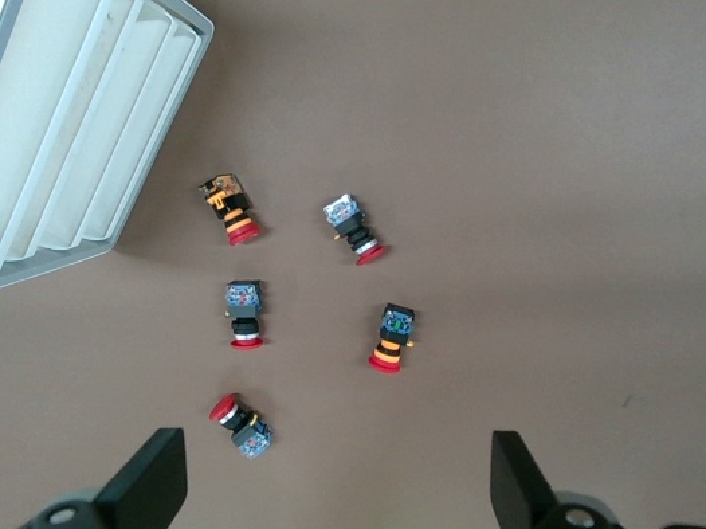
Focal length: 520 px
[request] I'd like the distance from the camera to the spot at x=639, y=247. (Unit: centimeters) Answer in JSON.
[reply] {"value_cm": 59.0}
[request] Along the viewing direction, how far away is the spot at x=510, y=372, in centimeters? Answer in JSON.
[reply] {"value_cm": 62.8}
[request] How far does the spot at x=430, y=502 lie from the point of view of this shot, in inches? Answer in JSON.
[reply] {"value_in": 26.4}
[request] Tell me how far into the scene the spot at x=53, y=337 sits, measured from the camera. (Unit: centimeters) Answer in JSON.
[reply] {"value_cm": 65.4}
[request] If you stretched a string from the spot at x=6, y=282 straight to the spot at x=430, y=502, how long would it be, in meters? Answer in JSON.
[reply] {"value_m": 0.539}
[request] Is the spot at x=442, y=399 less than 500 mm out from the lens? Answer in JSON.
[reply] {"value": false}
